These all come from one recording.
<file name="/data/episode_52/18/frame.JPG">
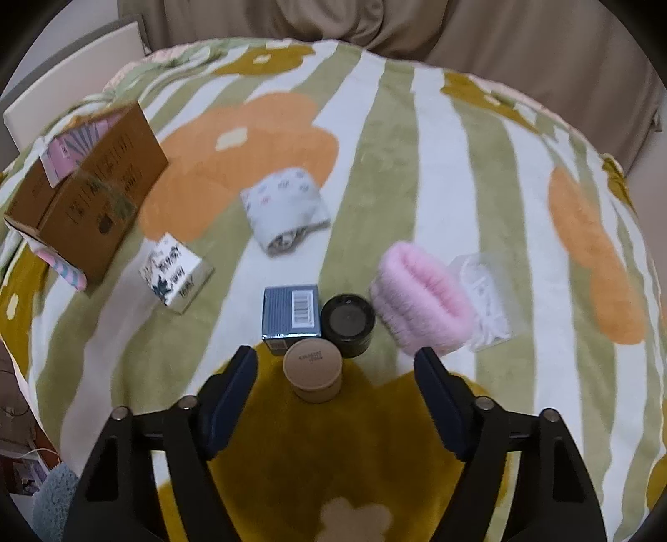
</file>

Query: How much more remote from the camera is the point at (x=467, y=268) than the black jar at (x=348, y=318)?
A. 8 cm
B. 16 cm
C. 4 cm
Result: C
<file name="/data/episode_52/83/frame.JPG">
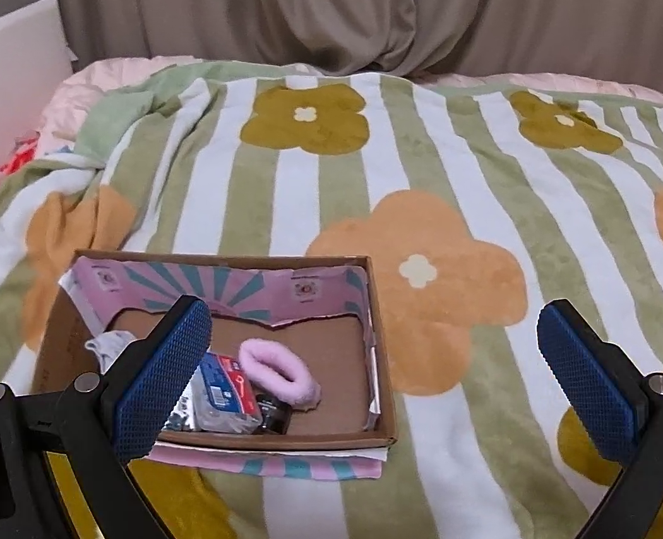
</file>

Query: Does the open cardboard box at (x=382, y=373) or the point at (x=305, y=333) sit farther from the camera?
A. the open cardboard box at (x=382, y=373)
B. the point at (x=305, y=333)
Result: B
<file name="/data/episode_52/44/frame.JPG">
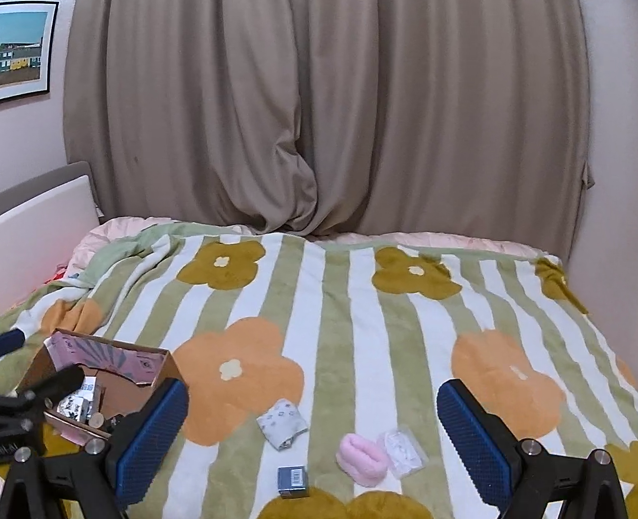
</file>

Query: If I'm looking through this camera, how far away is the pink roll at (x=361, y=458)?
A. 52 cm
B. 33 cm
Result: B
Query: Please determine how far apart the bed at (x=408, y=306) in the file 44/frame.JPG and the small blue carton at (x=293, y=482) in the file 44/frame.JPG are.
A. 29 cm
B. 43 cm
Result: B
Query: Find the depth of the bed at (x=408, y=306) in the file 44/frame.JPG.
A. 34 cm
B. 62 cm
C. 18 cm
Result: B
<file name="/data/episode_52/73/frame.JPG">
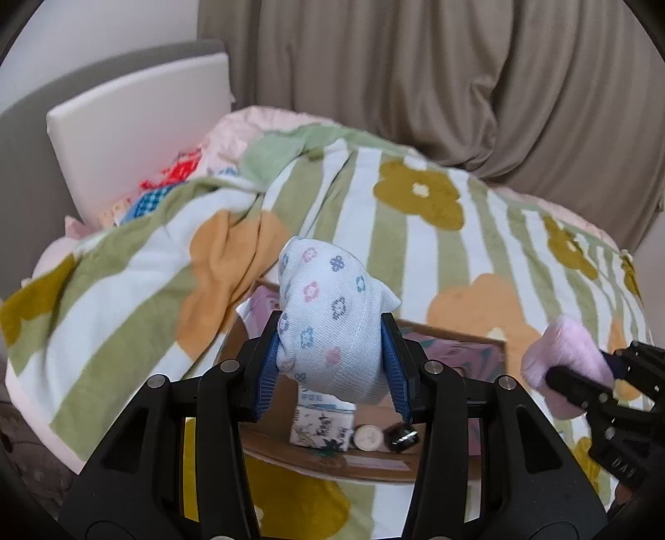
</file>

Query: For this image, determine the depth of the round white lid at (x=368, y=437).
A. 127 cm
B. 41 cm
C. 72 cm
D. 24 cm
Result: D
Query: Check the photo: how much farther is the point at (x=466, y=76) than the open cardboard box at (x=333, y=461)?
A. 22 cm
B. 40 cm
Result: B
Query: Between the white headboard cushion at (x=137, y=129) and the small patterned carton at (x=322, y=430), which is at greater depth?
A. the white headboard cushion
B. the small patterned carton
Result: A
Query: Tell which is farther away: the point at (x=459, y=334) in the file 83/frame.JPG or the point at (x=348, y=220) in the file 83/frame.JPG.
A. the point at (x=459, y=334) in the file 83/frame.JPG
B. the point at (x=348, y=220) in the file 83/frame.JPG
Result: B
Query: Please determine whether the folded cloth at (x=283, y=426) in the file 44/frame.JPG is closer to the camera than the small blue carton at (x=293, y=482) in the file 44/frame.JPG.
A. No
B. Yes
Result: A
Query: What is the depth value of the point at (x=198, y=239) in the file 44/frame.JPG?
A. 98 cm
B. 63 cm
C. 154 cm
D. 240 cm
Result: A
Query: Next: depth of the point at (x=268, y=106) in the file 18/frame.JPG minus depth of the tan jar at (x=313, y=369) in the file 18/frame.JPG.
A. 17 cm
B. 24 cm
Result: A
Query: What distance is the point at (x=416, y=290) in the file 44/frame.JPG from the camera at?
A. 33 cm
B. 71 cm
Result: B
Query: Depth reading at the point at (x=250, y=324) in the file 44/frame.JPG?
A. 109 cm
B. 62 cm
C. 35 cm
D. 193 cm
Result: B
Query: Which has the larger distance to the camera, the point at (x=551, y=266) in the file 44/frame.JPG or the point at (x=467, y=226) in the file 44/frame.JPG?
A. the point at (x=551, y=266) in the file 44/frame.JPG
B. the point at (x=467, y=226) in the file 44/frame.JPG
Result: B
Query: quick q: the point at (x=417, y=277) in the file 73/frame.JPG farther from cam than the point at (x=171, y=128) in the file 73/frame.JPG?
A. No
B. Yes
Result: A
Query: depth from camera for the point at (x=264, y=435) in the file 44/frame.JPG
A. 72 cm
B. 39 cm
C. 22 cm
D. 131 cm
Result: B
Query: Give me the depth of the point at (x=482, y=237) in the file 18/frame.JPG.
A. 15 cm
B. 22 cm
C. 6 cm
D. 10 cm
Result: B
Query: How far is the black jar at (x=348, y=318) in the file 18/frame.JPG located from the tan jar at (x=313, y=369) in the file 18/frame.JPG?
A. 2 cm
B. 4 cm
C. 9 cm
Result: B
